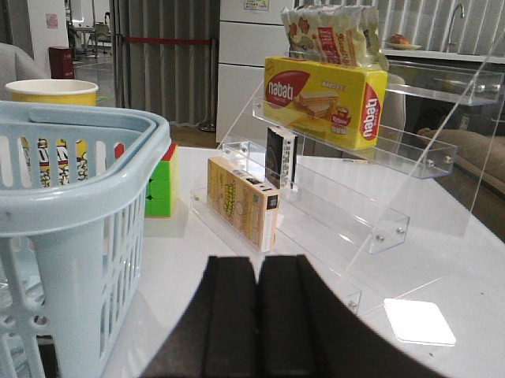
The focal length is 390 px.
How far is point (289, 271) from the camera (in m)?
0.104
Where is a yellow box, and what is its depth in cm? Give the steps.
Pixel: (328, 101)
Edges: (317, 137), (327, 63)
Size in the image = √((327 - 317)² + (137 - 63)²) = 75 px
Physical size ≈ 9.3 cm
Depth = focal length · physical size / size in the image = 390 · 9.3 / 75 = 48.4 cm
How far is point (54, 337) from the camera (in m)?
0.254
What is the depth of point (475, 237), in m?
0.596
